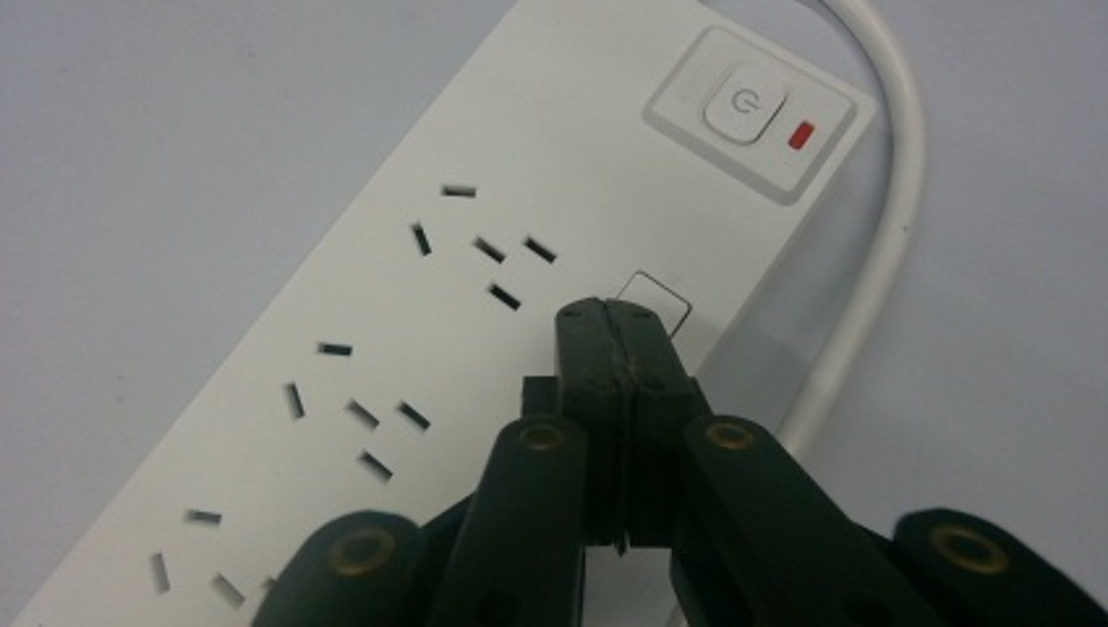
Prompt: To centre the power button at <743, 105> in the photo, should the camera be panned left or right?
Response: Right

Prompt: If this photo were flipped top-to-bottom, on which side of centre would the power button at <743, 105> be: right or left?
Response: Right

